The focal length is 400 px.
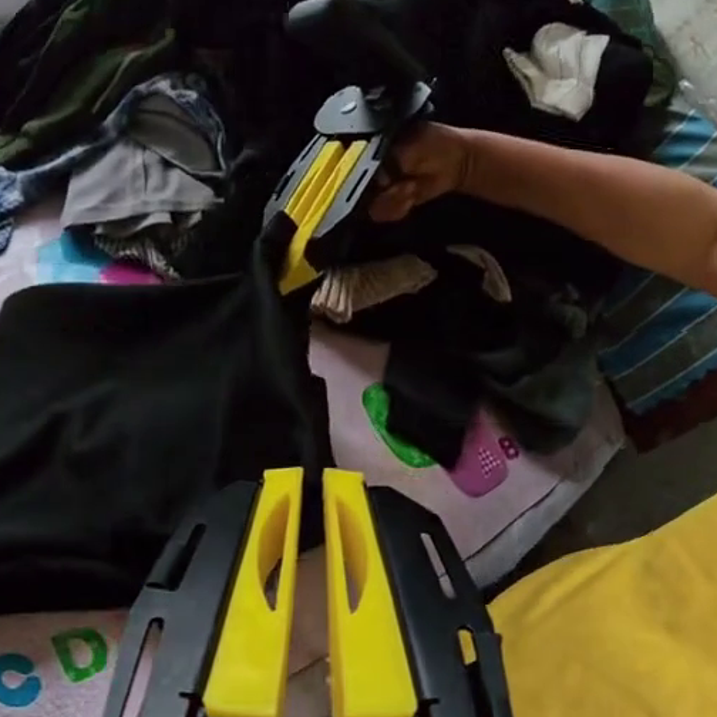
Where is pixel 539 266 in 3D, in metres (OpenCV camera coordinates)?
(0.367, -0.201, 0.793)

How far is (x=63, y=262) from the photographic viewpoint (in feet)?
1.584

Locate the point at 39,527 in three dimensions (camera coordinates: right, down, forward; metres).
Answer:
(-0.278, 0.130, 0.252)

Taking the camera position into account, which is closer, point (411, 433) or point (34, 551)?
point (34, 551)

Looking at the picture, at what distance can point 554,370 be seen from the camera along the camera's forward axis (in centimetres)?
73.1

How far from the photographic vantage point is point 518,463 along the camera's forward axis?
2.336ft

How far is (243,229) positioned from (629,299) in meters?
1.048

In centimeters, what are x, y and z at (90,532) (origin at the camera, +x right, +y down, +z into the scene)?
(-23.5, 14.1, 27.4)

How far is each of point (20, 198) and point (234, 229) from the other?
0.361 metres

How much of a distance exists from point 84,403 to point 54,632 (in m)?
0.229

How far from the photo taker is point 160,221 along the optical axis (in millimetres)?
522

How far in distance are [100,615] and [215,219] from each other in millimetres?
527

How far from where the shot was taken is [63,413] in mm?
327

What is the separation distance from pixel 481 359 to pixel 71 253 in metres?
0.675

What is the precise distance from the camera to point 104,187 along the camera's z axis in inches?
20.58

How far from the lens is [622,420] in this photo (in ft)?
3.587

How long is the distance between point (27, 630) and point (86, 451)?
0.599 feet

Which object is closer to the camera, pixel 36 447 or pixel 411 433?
pixel 36 447

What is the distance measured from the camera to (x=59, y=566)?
0.243 metres

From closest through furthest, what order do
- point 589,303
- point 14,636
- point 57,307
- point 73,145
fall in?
1. point 14,636
2. point 57,307
3. point 73,145
4. point 589,303

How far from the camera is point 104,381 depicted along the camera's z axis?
371mm

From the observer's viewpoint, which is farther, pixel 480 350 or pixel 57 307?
pixel 480 350

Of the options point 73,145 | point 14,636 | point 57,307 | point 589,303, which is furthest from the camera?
point 589,303
